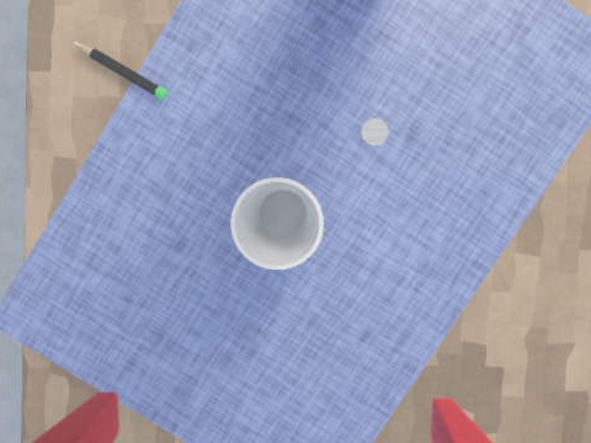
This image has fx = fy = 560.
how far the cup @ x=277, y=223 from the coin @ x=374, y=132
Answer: My estimate is 11.9 cm.
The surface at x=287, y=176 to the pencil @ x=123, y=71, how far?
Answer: Best guess: 16.8 cm.
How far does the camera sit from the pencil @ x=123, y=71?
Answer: It's about 49.0 cm away.
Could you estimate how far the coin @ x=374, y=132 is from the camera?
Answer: Close to 49.6 cm.
